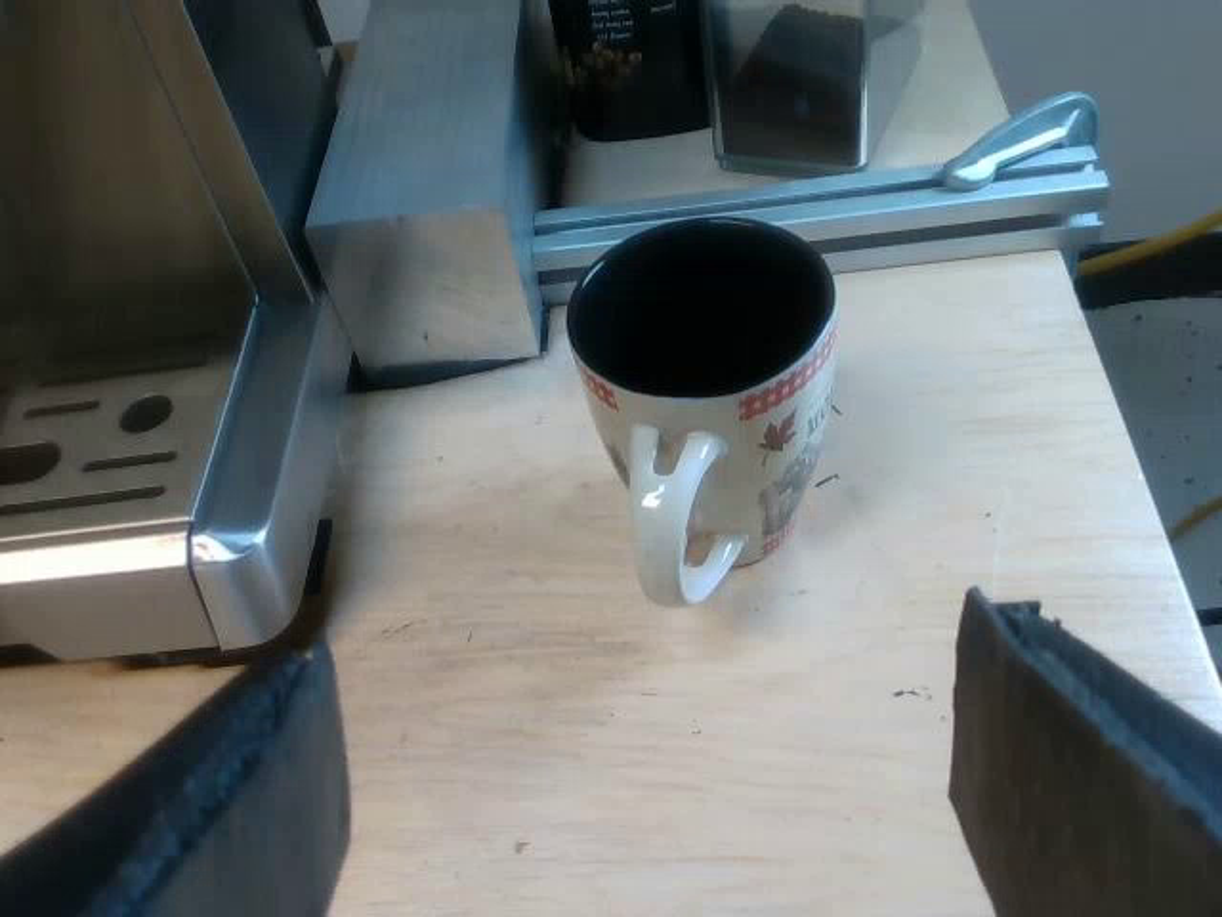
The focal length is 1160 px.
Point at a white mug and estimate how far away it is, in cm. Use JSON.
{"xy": [707, 402], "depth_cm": 33.3}
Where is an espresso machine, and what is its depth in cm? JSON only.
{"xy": [134, 383], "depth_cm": 44.3}
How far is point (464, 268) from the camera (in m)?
0.469
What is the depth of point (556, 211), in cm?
52.4
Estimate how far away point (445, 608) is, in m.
0.421
